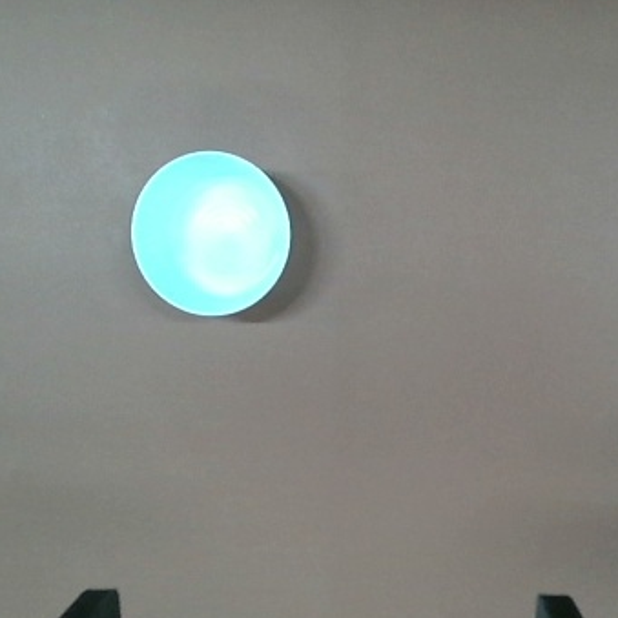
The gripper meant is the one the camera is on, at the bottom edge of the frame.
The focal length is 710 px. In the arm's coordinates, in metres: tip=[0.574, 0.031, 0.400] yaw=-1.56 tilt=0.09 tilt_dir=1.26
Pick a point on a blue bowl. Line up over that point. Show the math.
Blue bowl: pixel (212, 232)
Where the gripper would land: (409, 384)
Error right in the picture ≈ -0.155 m
Error up in the picture ≈ 0.122 m
Picture right, in the arm's axes = (cos(yaw), sin(yaw)) = (cos(-1.56), sin(-1.56)) = (0.011, -1.000)
Picture up, in the arm's axes = (-sin(yaw), cos(yaw)) = (1.000, 0.011)
Move = error right * picture right + error up * picture up = -0.155 * (0.011, -1.000) + 0.122 * (1.000, 0.011) = (0.120, 0.156) m
New position = tip + move = (0.574, 0.031) + (0.120, 0.156) = (0.694, 0.187) m
Length of the move = sqrt(0.120^2 + 0.156^2) = 0.197 m
Lined up already (within 0.02 m)? 0.197 >= 0.02, so no
